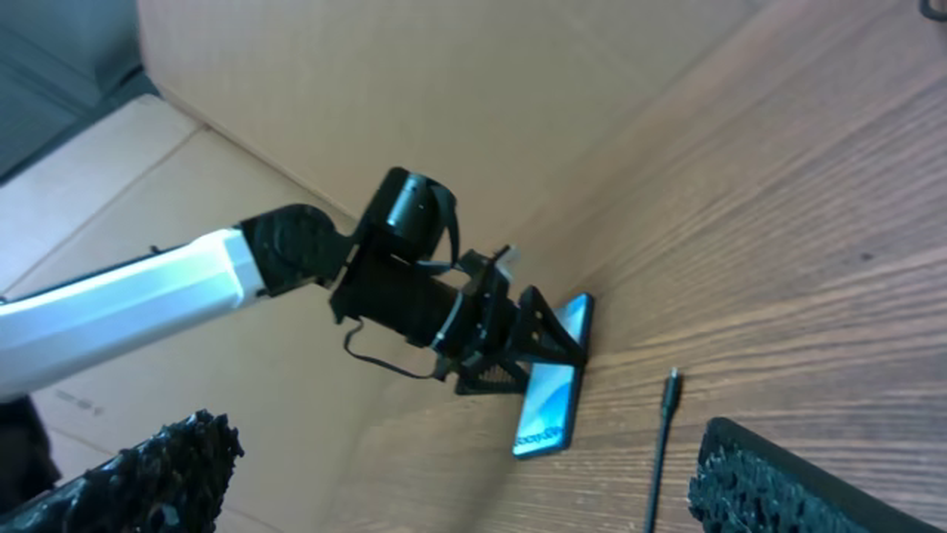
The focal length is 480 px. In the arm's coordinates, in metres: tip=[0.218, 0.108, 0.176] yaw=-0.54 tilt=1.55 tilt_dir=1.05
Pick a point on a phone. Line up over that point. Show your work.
Phone: at (548, 416)
Spot straight below the gripper: below the image
Error right in the image ~ -0.147 m
Error up in the image ~ 0.244 m
Image right, in the arm's axes = (cos(yaw), sin(yaw)) = (cos(-0.54), sin(-0.54)) = (0.858, -0.514)
Image up, in the arm's axes = (-sin(yaw), cos(yaw)) = (0.514, 0.858)
Move = error right * image right + error up * image up = -0.147 * (0.858, -0.514) + 0.244 * (0.514, 0.858) = (-0.001, 0.285) m
New position = tip + move = (0.218, 0.108) + (-0.001, 0.285) = (0.217, 0.393) m
Distance to move = sqrt((-0.001)**2 + 0.285**2) = 0.285 m
Lined up already (within 0.02 m)? 0.285 >= 0.02, so no
